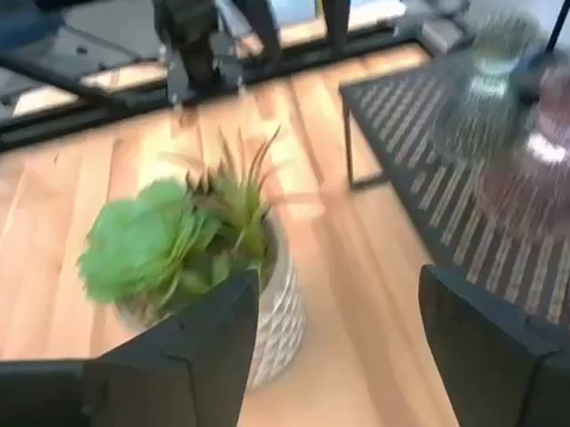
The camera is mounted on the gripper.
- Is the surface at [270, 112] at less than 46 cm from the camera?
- no
